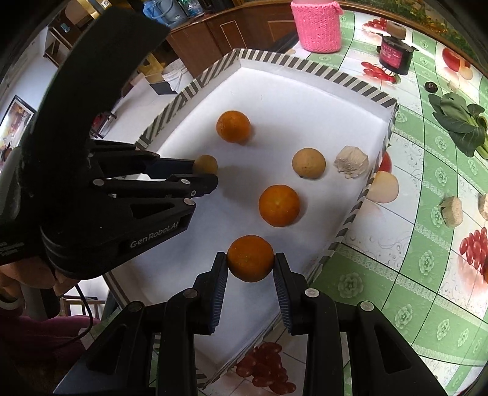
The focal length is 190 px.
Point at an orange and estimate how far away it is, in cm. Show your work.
Position in the image: (249, 255)
Opposite edges: (250, 235), (250, 282)
Size in pixels = 282 - 235 = 47 px
Physical size ≈ 2.9 cm
Distance = focal length · physical size / size in pixels = 190 · 2.9 / 47 = 11.7 cm
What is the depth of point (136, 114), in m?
1.800
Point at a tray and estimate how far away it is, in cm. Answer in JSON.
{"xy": [297, 103], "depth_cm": 18.3}
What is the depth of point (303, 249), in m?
0.143
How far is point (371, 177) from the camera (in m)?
0.113
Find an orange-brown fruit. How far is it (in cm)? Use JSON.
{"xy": [232, 127], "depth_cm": 16.2}
